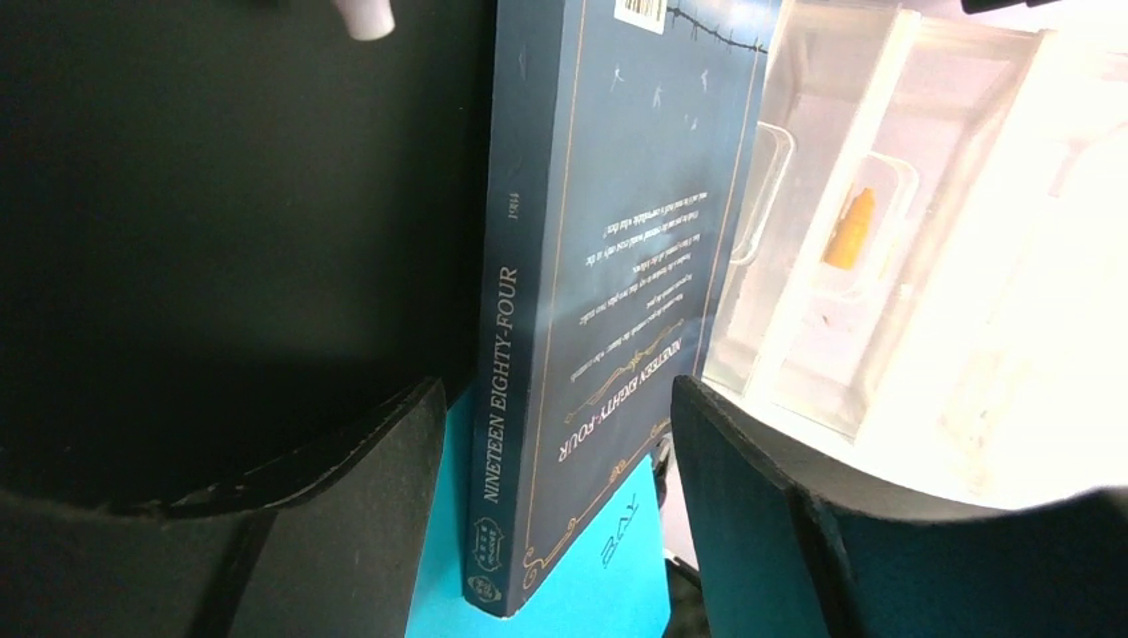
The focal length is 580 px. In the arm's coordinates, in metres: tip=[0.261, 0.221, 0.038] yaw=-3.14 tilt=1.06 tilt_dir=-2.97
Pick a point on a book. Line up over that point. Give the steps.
Book: pixel (628, 76)
Where the gripper would land: (554, 385)
Offset right in the image ≈ 0.044 m
Offset up in the image ≈ 0.064 m
Image right, in the arm's axes = (cos(yaw), sin(yaw)) = (cos(-3.14), sin(-3.14)) = (-1.000, -0.002)
Image up, in the arm's axes = (-sin(yaw), cos(yaw)) = (0.002, -1.000)
Move = offset right × image right + offset up × image up = 0.044 × (-1.000, -0.002) + 0.064 × (0.002, -1.000) = (-0.044, -0.064) m
Target = tip + move = (0.261, 0.221) + (-0.044, -0.064) = (0.217, 0.157) m
Length of the move = √((-0.044)² + (-0.064)²) = 0.078 m
Lined up before moving (within 0.02 m)? 0.078 ≥ 0.02, so no
